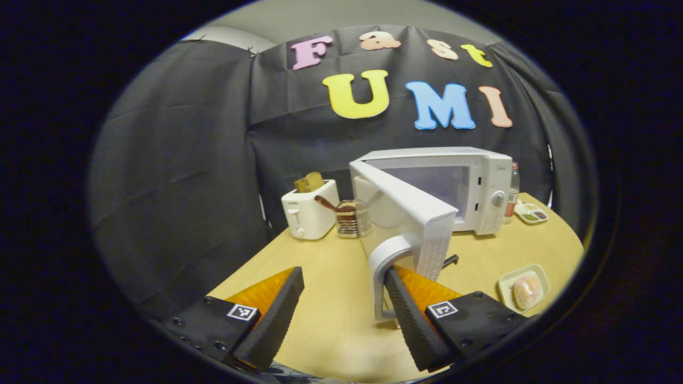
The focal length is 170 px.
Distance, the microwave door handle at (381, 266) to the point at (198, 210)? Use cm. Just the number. 83
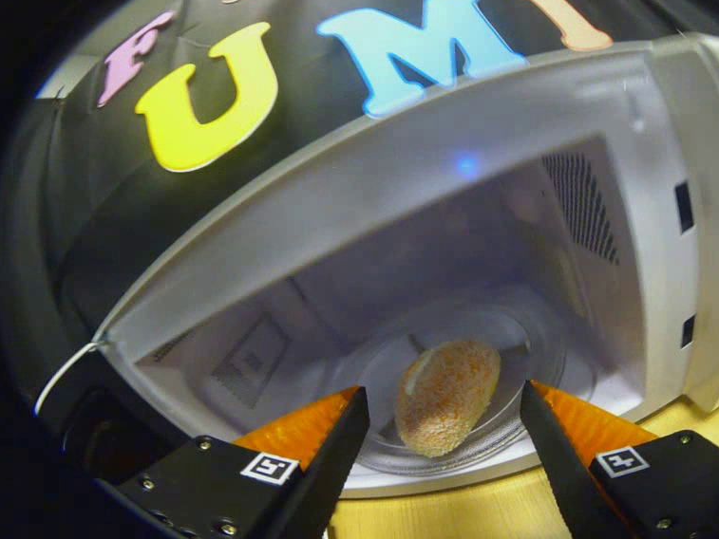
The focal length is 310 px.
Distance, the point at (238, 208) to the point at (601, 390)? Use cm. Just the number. 21
